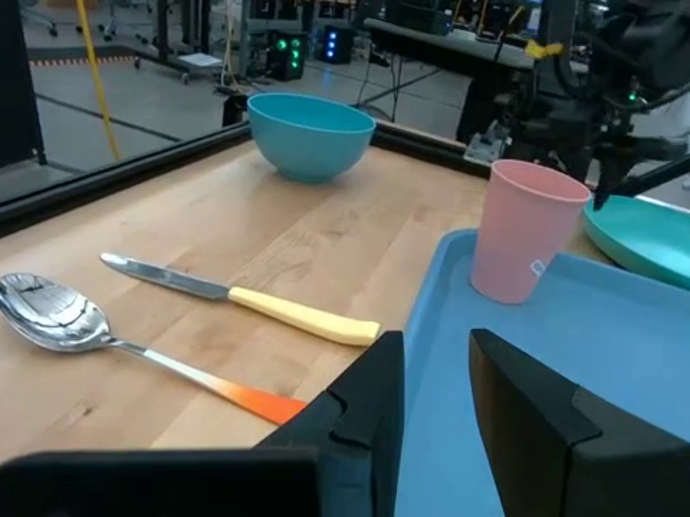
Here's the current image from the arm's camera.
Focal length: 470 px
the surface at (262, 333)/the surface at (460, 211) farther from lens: the surface at (460, 211)
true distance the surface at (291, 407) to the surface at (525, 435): 0.205 m
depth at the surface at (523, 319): 0.385 m
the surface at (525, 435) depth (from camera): 0.070 m
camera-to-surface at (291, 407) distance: 0.259 m
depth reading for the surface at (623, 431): 0.057 m
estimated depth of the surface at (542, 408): 0.065 m
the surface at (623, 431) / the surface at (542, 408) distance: 0.011 m
